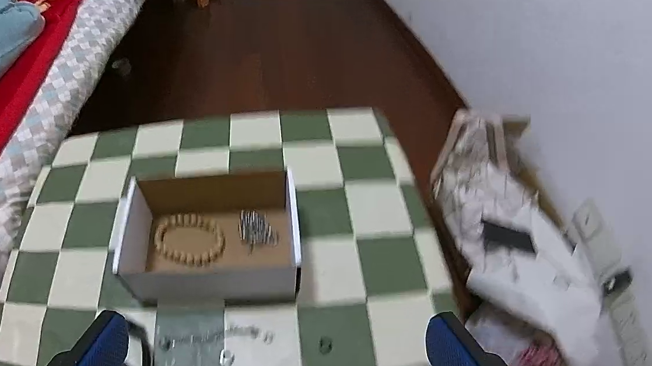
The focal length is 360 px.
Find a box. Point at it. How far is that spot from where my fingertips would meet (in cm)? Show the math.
Where the fingertips would meet: at (278, 310), depth ≈ 12.9 cm
Box: at (264, 274), depth ≈ 33.7 cm
Ahead = object depth - fingertip depth = 33.7 - 12.9 = 20.8 cm
Right of the fingertips ≈ -1.2 cm
Down from the fingertips ≈ 2.3 cm
Distance = sqrt(ahead^2 + right^2 + down^2) = sqrt(20.8^2 + (-1.2)^2 + 2.3^2) = 21.0 cm
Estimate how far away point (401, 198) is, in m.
0.459
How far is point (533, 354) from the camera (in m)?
0.560
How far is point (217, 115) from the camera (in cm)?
126.6
